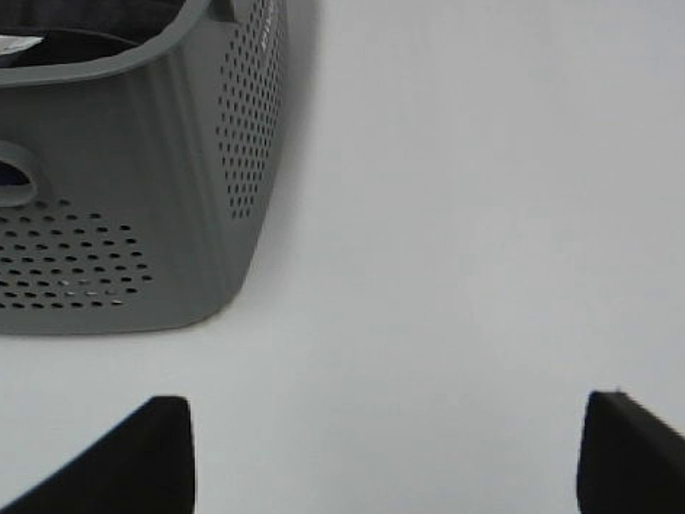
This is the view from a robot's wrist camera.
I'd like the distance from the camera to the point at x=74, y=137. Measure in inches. about 12.1 in
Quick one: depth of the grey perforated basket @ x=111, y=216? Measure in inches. about 13.7 in
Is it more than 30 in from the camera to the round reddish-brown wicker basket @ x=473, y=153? I can't tell, because I don't see any round reddish-brown wicker basket.
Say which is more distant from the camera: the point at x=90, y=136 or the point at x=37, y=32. the point at x=37, y=32
